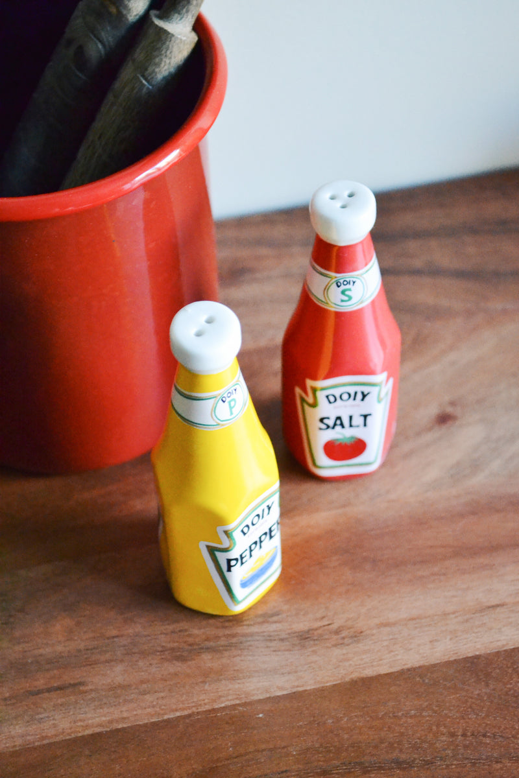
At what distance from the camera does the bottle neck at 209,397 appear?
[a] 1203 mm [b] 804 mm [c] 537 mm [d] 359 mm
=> [d]
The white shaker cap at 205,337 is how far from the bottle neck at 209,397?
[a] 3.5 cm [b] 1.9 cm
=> [b]
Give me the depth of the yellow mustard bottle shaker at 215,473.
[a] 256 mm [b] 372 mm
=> [b]
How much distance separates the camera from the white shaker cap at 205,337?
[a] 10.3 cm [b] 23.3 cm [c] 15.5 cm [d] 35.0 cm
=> [d]
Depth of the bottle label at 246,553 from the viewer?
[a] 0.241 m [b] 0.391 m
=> [b]
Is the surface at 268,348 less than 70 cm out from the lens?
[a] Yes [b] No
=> [a]
